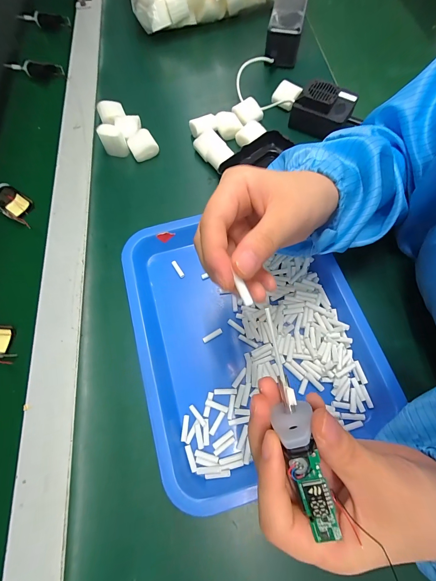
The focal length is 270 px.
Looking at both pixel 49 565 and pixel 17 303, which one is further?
pixel 17 303

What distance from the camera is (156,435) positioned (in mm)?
234

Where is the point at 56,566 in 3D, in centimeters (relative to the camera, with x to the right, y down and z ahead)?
(-13.3, 22.8, 21.2)

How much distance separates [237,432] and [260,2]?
0.737 m

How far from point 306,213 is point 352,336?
0.533 ft

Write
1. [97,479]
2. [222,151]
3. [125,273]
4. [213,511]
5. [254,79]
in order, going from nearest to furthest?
[213,511], [97,479], [125,273], [222,151], [254,79]

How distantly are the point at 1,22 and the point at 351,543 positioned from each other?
1382 millimetres

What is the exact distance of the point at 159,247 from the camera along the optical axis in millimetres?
315

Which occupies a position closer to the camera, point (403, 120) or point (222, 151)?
point (403, 120)

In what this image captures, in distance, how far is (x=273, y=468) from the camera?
0.376ft

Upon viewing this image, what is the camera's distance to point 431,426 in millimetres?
185

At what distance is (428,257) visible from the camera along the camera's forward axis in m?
0.246

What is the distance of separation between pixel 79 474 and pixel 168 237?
0.826 ft

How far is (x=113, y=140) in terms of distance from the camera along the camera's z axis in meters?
0.375

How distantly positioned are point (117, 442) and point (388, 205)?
33.9 centimetres

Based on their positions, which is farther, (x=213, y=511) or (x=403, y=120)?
(x=403, y=120)

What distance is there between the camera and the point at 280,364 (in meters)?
0.267

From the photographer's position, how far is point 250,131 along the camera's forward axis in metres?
0.393

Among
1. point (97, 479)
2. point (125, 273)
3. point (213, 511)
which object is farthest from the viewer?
point (125, 273)

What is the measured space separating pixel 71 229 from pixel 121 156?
0.135 meters

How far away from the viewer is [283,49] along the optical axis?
44.5 centimetres

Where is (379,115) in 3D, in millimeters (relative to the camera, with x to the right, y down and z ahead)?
(156, -168, 262)

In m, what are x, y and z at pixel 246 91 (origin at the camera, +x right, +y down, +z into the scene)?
(0.051, -0.351, 0.488)
